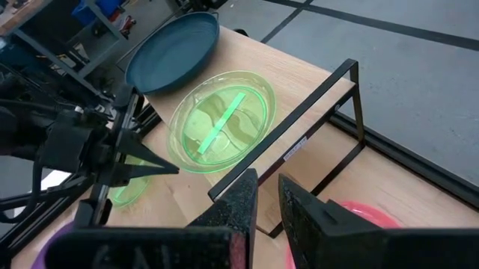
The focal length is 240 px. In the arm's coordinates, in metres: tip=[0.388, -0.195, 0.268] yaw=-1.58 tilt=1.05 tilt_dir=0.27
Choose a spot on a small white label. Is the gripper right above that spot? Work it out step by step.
Small white label: pixel (303, 140)
Where the gripper would land: (318, 239)
Gap right in the picture: about 0.001 m
Gap up in the picture: about 0.103 m
Picture right, in the arm's axes = (cos(yaw), sin(yaw)) = (cos(-1.58), sin(-1.58)) = (-0.009, -1.000)
Picture up, in the arm's axes = (-sin(yaw), cos(yaw)) = (1.000, -0.009)
Move = gap right * picture right + gap up * picture up = 0.001 * (-0.009, -1.000) + 0.103 * (1.000, -0.009) = (0.103, -0.002) m
New position = tip + move = (0.388, -0.195) + (0.103, -0.002) = (0.491, -0.197) m
Length of the move = sqrt(0.103^2 + (-0.002)^2) = 0.103 m
Lined up (within 0.02 m)? 0.103 >= 0.02, so no
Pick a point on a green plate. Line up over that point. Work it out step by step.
Green plate: pixel (223, 115)
Where the gripper would land: (318, 239)
Gap right in the picture: about -0.096 m
Gap up in the picture: about 0.165 m
Picture right, in the arm's axes = (cos(yaw), sin(yaw)) = (cos(-1.58), sin(-1.58)) = (-0.009, -1.000)
Picture up, in the arm's axes = (-sin(yaw), cos(yaw)) = (1.000, -0.009)
Move = gap right * picture right + gap up * picture up = -0.096 * (-0.009, -1.000) + 0.165 * (1.000, -0.009) = (0.166, 0.095) m
New position = tip + move = (0.388, -0.195) + (0.166, 0.095) = (0.554, -0.100) m
Length of the move = sqrt(0.166^2 + 0.095^2) = 0.191 m
Lined up before the move (within 0.02 m)? 0.191 >= 0.02, so no
